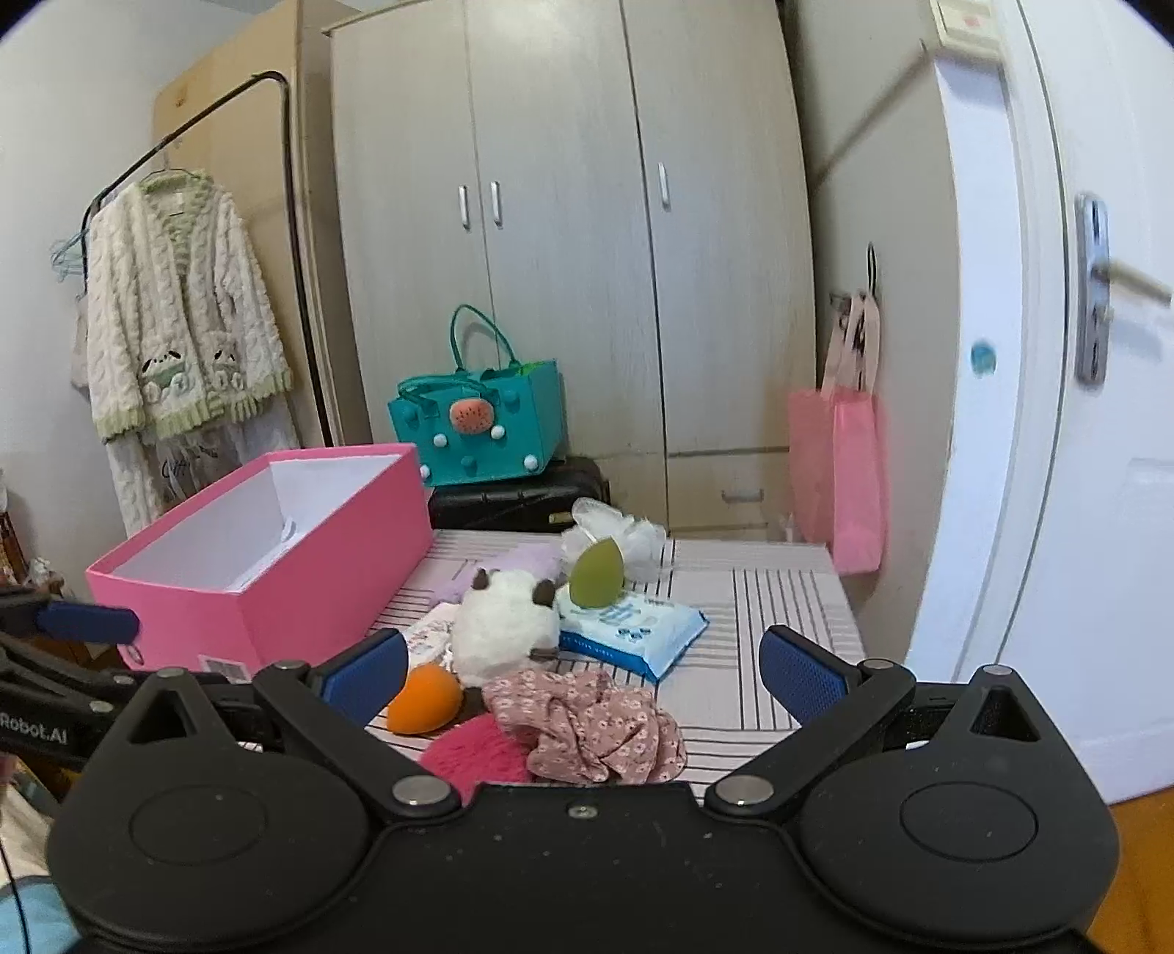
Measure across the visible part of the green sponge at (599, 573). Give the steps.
True size ≈ 4.3 cm
Edges: (567, 577), (624, 571)
Size in pixels = √((624 − 567)² + (577 − 571)²) = 57 px
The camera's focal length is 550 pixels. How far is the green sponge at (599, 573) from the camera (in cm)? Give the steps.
Depth = focal length × true size / size in pixels = 550 × 4.3 / 57 = 41.5 cm
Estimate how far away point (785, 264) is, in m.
1.023
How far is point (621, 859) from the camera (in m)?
0.045
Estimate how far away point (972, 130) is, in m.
0.354
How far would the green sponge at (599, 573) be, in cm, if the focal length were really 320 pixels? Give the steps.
Depth = focal length × true size / size in pixels = 320 × 4.3 / 57 = 24.1 cm
